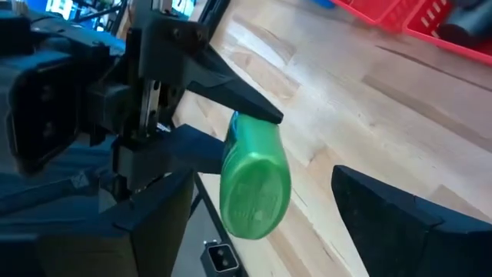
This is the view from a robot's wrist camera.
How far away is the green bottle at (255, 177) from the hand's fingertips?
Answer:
roughly 0.3 inches
